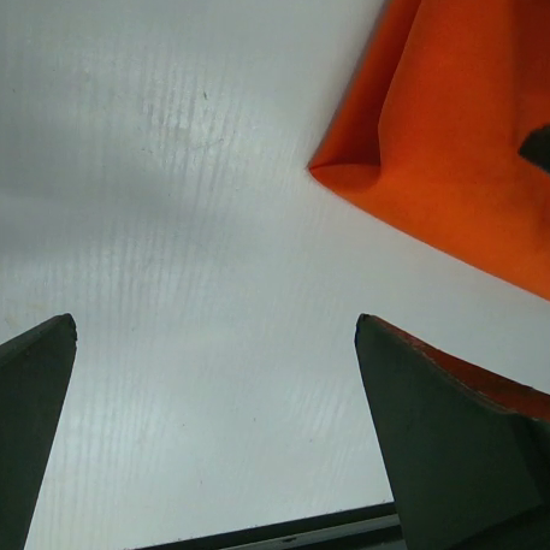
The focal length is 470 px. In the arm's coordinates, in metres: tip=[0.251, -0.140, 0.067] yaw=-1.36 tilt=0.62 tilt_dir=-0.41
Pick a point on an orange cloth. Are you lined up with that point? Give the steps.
Orange cloth: pixel (479, 59)
Going straight down, the gripper lands at: (165, 265)
Offset right in the image ≈ 0.128 m
Offset up in the image ≈ 0.079 m
Image right, in the arm's axes = (cos(yaw), sin(yaw)) = (cos(-1.36), sin(-1.36)) = (0.209, -0.978)
Image up, in the arm's axes = (-sin(yaw), cos(yaw)) = (0.978, 0.209)
Move = offset right · image right + offset up · image up = 0.128 · (0.209, -0.978) + 0.079 · (0.978, 0.209) = (0.104, -0.109) m
Target = tip + move = (0.251, -0.140) + (0.104, -0.109) = (0.355, -0.249) m
Distance to move = √(0.104² + (-0.109)²) = 0.151 m
Lined up (within 0.02 m)? 0.151 ≥ 0.02, so no
